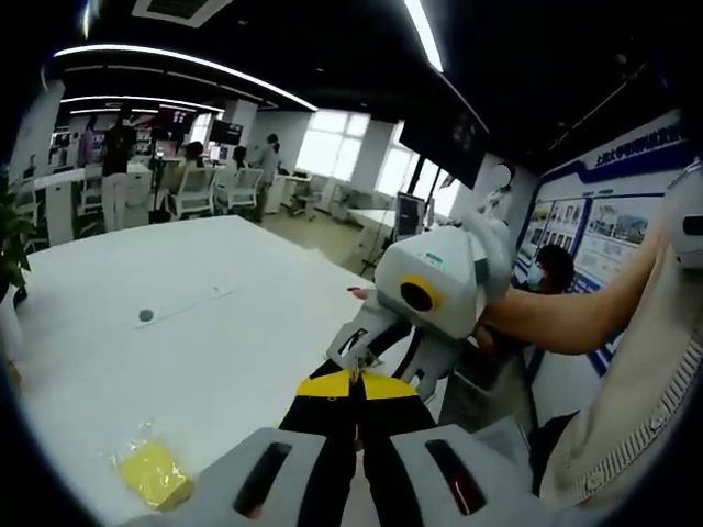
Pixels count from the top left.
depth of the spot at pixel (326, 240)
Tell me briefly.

Somewhere near 3.705 meters.

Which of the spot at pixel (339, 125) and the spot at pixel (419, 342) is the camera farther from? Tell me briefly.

Probably the spot at pixel (339, 125).

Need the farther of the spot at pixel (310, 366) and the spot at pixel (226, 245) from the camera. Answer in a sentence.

The spot at pixel (226, 245) is more distant.

